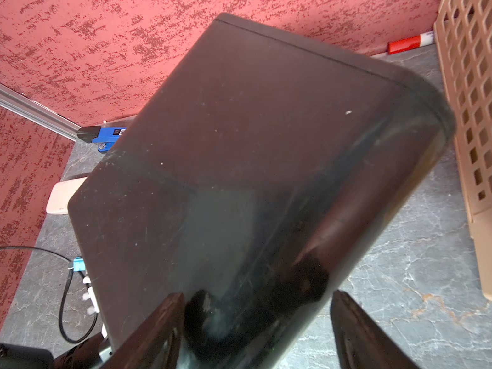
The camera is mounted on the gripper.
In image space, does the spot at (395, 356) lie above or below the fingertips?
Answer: below
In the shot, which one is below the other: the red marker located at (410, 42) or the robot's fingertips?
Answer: the robot's fingertips
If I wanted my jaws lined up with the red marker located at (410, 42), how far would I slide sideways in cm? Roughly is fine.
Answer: 22 cm right
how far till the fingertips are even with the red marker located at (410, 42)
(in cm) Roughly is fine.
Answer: 29 cm
